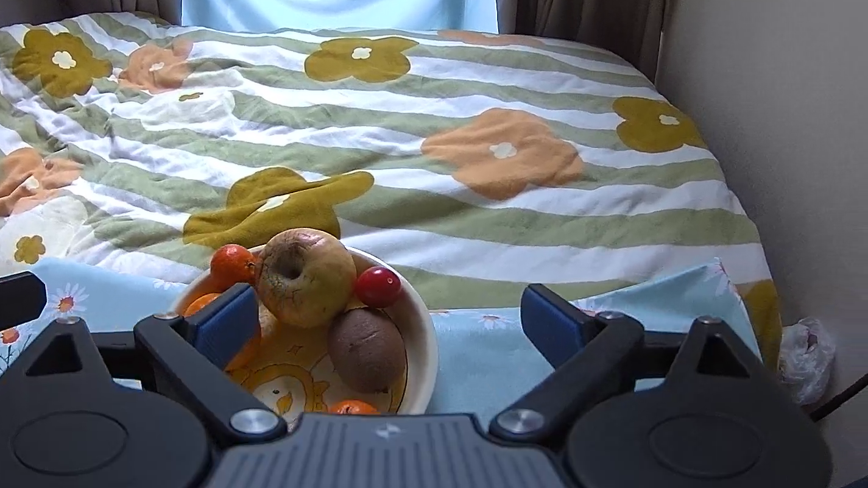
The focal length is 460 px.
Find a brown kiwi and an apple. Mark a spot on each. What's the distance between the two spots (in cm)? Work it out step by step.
Brown kiwi: at (365, 345), depth ~ 27.5 cm
Apple: at (304, 268), depth ~ 29.5 cm
Offset in the image plane ~ 6.2 cm
Depth offset = 29.5 - 27.5 = 2.0 cm
Straight-line distance = sqrt(offset in the image plane**2 + depth offset**2) = sqrt(6.2**2 + 2.0**2) = 6.5 cm
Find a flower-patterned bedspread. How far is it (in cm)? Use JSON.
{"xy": [131, 144], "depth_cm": 86.3}
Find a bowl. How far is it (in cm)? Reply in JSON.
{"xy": [290, 375], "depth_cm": 29.3}
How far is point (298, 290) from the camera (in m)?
0.288
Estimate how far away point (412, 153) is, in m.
0.803
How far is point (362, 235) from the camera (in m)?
0.646
